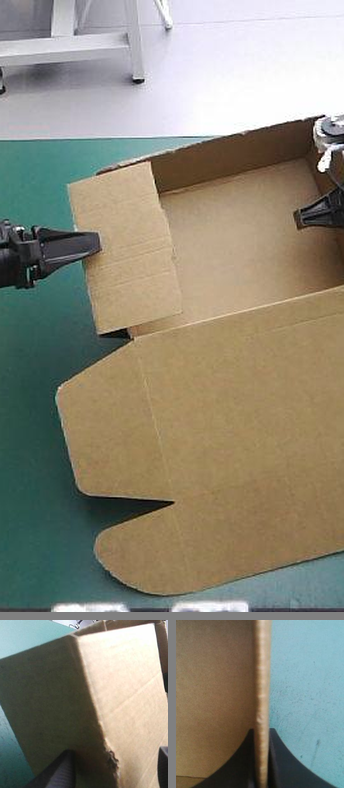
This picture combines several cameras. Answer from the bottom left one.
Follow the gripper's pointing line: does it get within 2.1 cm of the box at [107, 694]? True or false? false
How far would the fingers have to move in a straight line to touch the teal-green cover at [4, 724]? roughly 29.4 cm
